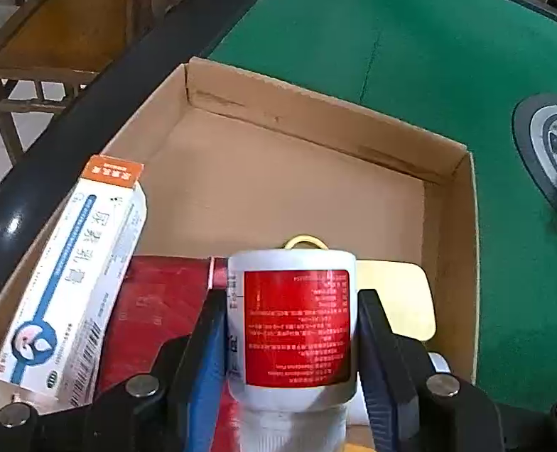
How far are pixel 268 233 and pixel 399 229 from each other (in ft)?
0.270

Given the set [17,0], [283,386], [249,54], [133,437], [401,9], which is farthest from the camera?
[17,0]

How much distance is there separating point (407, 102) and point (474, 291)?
0.202 m

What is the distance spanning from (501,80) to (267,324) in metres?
0.424

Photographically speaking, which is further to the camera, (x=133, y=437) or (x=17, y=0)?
(x=17, y=0)

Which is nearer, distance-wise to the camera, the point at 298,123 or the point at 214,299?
the point at 214,299

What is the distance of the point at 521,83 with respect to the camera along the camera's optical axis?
0.406m

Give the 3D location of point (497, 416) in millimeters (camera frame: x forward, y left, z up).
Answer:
(65, -38, -35)

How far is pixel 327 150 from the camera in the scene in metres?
0.294

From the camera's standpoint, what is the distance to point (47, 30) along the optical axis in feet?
2.646

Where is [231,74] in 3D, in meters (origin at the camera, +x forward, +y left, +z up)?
(0.275, 0.031, 0.100)

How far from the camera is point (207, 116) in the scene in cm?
29.9

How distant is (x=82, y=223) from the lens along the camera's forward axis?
0.608ft

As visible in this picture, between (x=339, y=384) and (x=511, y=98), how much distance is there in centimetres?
39.6

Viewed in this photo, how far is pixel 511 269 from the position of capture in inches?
10.21

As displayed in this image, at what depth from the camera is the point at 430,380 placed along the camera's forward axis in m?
0.079

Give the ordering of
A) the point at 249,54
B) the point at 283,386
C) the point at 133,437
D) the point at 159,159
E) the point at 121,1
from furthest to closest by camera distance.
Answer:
the point at 121,1, the point at 249,54, the point at 159,159, the point at 283,386, the point at 133,437

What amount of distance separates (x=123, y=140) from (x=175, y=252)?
71 millimetres

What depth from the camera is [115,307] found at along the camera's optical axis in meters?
0.183

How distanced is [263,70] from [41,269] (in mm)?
248

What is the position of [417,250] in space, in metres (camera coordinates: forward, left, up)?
(0.256, -0.084, -0.016)

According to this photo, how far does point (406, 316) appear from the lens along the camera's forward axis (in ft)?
0.666
